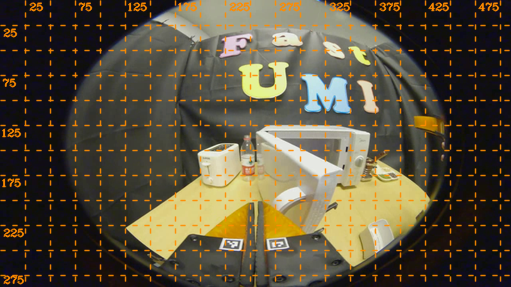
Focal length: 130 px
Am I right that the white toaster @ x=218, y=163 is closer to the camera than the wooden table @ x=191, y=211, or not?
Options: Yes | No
No
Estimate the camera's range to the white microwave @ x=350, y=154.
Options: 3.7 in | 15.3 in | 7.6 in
15.3 in
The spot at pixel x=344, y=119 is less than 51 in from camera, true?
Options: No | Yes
Yes
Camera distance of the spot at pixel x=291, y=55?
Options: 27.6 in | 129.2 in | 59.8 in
27.6 in
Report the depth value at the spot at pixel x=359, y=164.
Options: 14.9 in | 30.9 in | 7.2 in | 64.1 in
14.9 in
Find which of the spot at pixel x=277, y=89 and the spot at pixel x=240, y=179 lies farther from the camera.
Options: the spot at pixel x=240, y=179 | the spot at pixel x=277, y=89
the spot at pixel x=277, y=89
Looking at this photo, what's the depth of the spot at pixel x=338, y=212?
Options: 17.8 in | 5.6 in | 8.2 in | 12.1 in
12.1 in
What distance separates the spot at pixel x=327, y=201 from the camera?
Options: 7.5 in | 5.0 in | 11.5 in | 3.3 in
5.0 in
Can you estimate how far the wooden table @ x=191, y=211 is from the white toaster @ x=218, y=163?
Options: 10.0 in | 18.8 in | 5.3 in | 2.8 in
10.0 in
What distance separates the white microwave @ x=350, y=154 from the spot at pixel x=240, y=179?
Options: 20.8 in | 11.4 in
20.8 in
